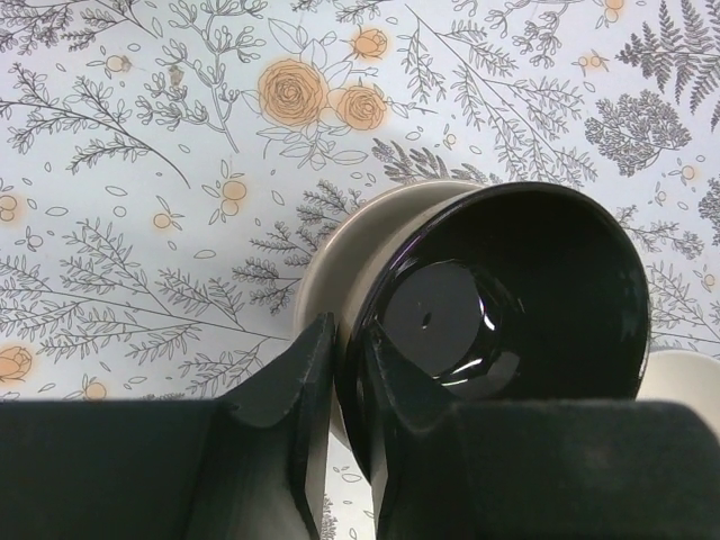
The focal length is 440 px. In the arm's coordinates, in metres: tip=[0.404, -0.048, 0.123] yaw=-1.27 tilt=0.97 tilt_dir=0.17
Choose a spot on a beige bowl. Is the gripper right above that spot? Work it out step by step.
Beige bowl: pixel (333, 272)
Where the gripper would land: (347, 327)
Error right in the image ≈ -0.004 m
Error up in the image ≈ 0.019 m
Image right, in the arm's axes = (cos(yaw), sin(yaw)) = (cos(-1.27), sin(-1.27)) = (0.296, -0.955)
Image up, in the arm's axes = (-sin(yaw), cos(yaw)) = (0.955, 0.296)
Move = error right × image right + error up × image up = -0.004 × (0.296, -0.955) + 0.019 × (0.955, 0.296) = (0.017, 0.009) m
Goal = tip + move = (0.404, -0.048) + (0.017, 0.009) = (0.421, -0.039) m
Distance to move = √(0.017² + 0.009²) = 0.019 m
Lined up (within 0.02 m)? 0.019 < 0.02, so yes
